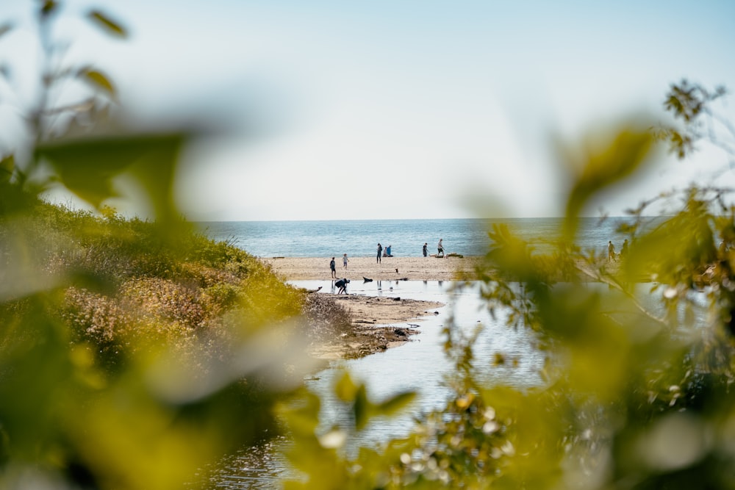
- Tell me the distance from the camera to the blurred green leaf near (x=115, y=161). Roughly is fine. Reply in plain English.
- It's roughly 55 cm from the lens.
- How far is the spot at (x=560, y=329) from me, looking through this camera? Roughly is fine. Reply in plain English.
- 55 cm from the camera.
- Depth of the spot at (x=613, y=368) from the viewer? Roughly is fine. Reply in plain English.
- Roughly 55 cm.
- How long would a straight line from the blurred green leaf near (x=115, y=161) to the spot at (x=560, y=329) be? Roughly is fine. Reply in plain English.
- My estimate is 24 cm.
